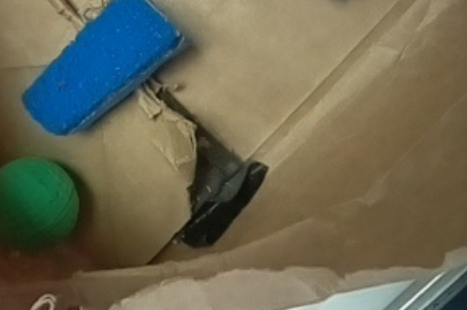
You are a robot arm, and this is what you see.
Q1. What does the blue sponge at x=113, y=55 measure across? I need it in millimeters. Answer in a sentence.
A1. That'd be about 29 millimetres.

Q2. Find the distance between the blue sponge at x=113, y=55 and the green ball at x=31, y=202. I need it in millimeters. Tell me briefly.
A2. roughly 68 millimetres

